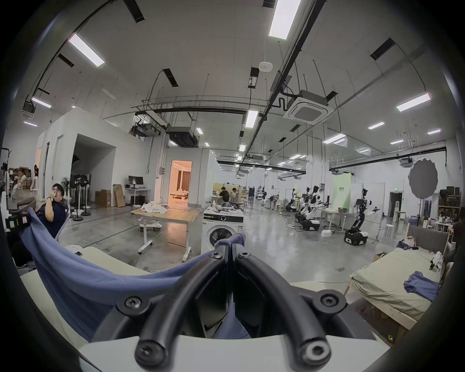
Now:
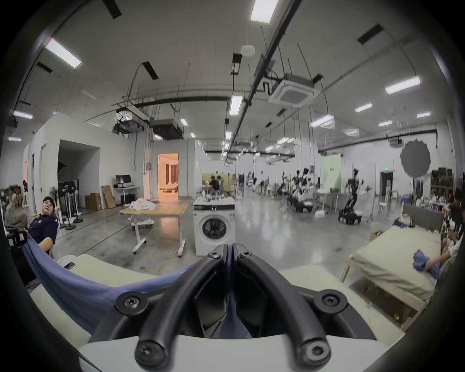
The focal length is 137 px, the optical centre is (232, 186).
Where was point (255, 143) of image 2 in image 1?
[267, 157]
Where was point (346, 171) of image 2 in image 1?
[356, 190]
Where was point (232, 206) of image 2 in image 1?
[241, 218]
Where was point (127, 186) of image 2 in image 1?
[139, 187]
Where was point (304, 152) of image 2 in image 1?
[315, 169]
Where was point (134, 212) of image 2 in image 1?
[145, 213]
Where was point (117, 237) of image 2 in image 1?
[124, 236]
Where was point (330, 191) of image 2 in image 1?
[338, 211]
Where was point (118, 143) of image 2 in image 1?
[134, 145]
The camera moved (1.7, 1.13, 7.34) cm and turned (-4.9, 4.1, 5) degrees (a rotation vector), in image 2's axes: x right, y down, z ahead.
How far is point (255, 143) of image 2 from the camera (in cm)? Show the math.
In image 1: (267, 157)
Lens distortion: small
Without the rotation = (267, 157) rotated by (4.9, -4.1, -5) degrees = (254, 142)
Disparity in x = 254 − 255 = -1 px, too small to triangulate
Depth by eye ≈ 874.8 cm
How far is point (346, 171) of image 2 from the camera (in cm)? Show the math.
In image 1: (356, 190)
Lens distortion: too large to triangulate
Depth by eye ≈ 379.0 cm
